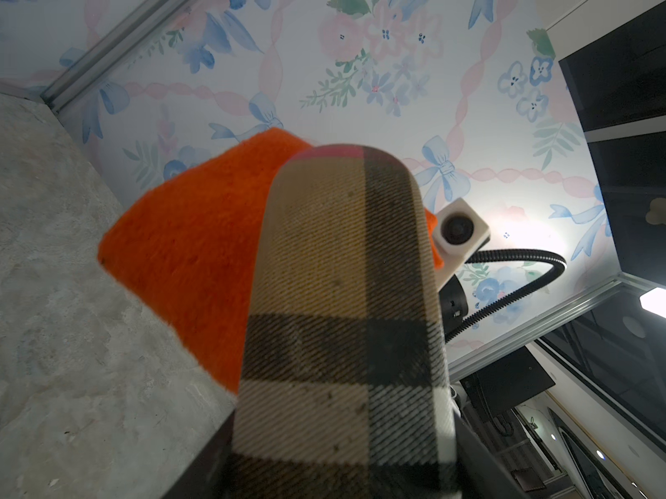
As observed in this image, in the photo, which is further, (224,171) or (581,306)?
(581,306)

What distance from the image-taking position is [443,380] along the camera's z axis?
0.244ft

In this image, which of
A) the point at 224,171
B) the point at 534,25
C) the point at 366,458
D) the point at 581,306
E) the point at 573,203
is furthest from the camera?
the point at 581,306

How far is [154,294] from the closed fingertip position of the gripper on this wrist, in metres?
0.10

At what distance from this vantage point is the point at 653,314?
0.55m

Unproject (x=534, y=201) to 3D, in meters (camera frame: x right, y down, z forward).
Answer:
(0.457, -0.103, 0.614)

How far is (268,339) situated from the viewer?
0.08m

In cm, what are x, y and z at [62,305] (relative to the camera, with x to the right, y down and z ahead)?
(-39.6, 7.8, 42.7)

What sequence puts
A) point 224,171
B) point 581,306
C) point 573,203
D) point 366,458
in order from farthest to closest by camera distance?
point 581,306 → point 573,203 → point 224,171 → point 366,458

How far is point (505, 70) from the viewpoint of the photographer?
0.56 metres

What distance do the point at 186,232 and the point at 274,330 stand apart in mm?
81

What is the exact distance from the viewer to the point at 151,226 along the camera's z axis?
0.14 meters

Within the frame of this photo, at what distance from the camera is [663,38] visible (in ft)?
4.80

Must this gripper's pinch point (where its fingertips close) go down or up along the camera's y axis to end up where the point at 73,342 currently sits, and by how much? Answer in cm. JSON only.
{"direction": "down", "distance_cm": 7.2}

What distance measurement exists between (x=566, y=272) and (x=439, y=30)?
1.944ft

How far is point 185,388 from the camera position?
1.749 ft

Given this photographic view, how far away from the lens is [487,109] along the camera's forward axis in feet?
1.91

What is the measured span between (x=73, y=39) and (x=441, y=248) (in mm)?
768

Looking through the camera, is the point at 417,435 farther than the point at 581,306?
No

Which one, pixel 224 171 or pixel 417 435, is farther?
pixel 224 171

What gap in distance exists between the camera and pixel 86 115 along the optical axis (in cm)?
65.1

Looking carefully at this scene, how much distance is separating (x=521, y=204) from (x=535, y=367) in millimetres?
437

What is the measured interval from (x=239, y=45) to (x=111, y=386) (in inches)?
24.73

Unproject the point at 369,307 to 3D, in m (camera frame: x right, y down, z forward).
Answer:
(0.010, 0.016, 0.080)

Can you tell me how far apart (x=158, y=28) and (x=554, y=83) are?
82.1 centimetres

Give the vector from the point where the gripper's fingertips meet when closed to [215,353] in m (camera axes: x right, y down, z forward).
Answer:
(-0.054, -0.010, 0.027)

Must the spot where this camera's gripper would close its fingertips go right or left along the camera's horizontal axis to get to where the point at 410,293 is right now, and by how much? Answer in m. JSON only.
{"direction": "right", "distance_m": 0.019}
